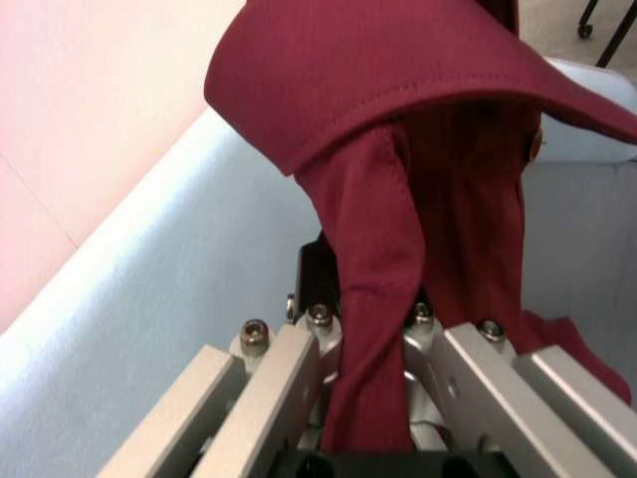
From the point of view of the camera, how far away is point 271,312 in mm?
612

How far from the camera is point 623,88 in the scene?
0.540 metres

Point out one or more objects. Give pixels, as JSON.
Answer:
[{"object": "red fabric", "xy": [377, 250]}]
